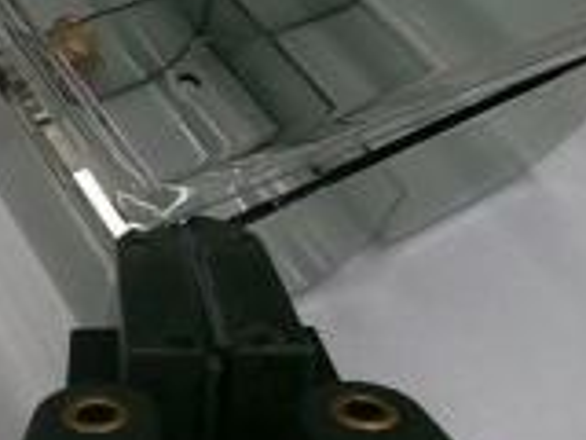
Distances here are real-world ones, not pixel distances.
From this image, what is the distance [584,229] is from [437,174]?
0.057m

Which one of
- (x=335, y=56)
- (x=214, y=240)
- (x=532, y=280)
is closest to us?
(x=214, y=240)

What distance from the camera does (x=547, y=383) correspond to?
168 mm

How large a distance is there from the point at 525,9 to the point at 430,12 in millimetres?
28

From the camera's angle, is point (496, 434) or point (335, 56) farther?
point (335, 56)

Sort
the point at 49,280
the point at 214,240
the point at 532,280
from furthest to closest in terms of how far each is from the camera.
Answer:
1. the point at 532,280
2. the point at 49,280
3. the point at 214,240

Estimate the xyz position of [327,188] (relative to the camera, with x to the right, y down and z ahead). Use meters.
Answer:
(0.004, -0.005, 0.122)

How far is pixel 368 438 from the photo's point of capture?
0.225 ft

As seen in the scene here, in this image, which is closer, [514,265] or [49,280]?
[49,280]

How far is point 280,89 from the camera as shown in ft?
0.544

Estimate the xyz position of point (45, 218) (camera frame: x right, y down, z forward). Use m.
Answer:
(-0.036, 0.000, 0.112)

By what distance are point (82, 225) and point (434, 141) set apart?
6.6 centimetres

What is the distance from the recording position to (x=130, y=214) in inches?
3.54

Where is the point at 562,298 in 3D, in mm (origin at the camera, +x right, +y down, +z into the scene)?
(54, 16, 181)

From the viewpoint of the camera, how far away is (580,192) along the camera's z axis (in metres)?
0.201

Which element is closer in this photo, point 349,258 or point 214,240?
point 214,240

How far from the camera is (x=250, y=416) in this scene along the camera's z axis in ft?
0.246

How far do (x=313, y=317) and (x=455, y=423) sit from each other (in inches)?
1.26

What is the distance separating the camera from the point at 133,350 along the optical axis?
0.238 ft

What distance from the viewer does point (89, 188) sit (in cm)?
9.0

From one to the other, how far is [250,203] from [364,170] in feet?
0.111

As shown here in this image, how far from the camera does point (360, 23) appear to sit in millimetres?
210
